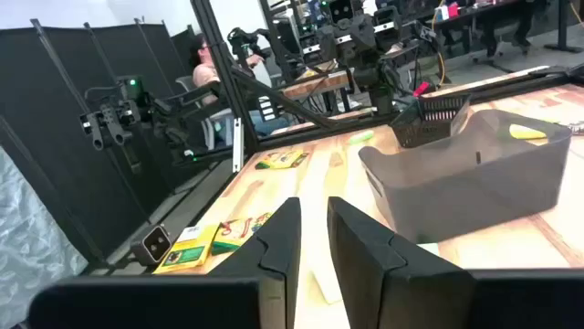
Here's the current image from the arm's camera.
1. Compared with the surface at (463, 26), is the surface at (512, 165) closer to the camera? Format: JSON
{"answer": true}
2. At what distance from the camera does the surface at (478, 238) appear? Report lengths in inches. Format: JSON
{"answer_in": 11.7}
3. distance from camera to the surface at (82, 18)? Report lengths in inches. Format: JSON
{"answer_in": 86.0}
4. What is the distance between the camera and the surface at (122, 187)? Report lengths in inches. Format: JSON
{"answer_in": 79.2}
5. Need depth of the surface at (375, 229) from the camera. Report lengths in inches. Format: JSON
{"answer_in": 3.2}
6. please estimate depth for the surface at (390, 143)
Report lengths in inches. Format: JSON
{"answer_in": 22.7}
7. Roughly how far is the surface at (478, 238) from the surface at (122, 187) in the actual scene? Report lengths in inches. Format: JSON
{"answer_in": 85.2}
8. Can you estimate how far the surface at (463, 26) is from the surface at (375, 229)? Report lengths in inches. Format: JSON
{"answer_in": 143.2}
